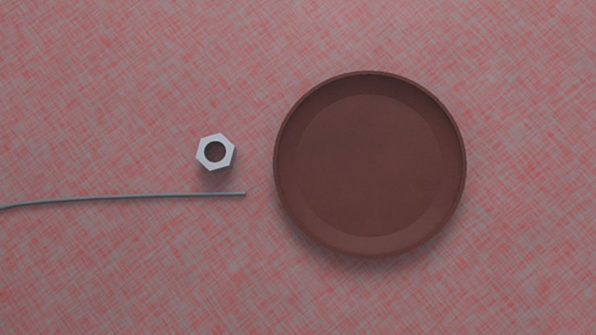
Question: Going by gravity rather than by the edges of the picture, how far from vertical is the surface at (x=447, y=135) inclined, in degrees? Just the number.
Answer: 64

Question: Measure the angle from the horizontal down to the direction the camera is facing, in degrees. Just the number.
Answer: 77

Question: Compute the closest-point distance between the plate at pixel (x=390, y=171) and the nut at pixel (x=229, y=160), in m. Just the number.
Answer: 0.036

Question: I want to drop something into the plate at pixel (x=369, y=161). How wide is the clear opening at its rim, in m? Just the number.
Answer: 0.170

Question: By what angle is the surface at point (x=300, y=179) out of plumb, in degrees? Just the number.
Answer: 88

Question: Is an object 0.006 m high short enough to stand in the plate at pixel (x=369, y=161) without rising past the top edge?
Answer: Yes

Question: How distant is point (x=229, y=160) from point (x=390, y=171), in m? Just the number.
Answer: 0.148

